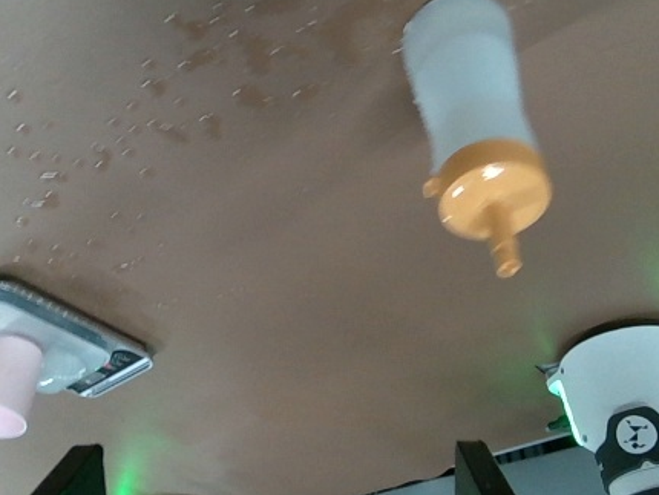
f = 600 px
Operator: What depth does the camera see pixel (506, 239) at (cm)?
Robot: roughly 27.3 cm
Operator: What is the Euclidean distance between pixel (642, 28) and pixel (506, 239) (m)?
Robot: roughly 0.221 m
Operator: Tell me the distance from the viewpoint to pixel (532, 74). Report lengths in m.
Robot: roughly 0.416 m
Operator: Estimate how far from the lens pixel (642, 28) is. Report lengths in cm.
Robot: roughly 38.8 cm
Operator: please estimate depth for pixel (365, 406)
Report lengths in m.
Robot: roughly 0.816 m
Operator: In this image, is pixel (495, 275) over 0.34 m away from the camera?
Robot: yes
